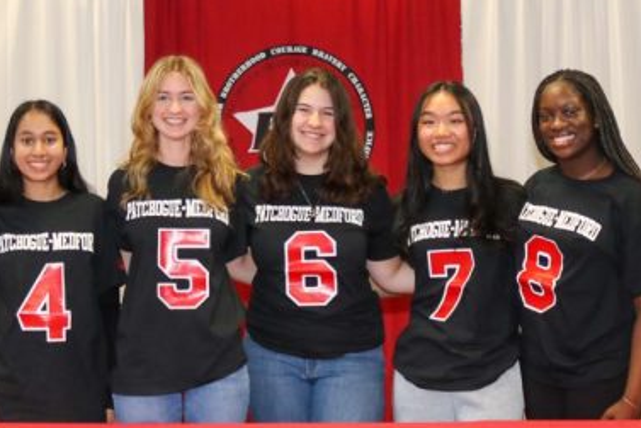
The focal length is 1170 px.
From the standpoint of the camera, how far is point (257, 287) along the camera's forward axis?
3190mm

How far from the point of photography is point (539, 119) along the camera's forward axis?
3075 mm

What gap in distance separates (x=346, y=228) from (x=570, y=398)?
0.72 meters

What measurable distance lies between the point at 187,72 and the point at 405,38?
1621 millimetres

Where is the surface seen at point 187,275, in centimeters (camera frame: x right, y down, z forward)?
(-34, 16, 300)

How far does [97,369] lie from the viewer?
2.98 m

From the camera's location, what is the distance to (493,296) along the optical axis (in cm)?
300

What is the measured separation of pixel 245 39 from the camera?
182 inches

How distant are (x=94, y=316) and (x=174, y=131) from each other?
21.2 inches

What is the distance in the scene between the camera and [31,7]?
15.1 ft

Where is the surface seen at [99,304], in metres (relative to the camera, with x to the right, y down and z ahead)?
(-0.57, 0.23, 3.01)

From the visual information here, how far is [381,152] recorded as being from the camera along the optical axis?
15.1ft

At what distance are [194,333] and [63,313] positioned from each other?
13.1 inches

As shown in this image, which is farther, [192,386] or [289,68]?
[289,68]

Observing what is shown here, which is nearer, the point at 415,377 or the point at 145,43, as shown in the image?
the point at 415,377

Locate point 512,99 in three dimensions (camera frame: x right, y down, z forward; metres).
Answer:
(0.74, -0.45, 4.56)

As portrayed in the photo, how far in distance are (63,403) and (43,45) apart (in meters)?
2.09

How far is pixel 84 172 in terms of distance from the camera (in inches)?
185

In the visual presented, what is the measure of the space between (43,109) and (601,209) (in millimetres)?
1449

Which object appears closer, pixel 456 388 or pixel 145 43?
pixel 456 388

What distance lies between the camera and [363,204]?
3.16 metres
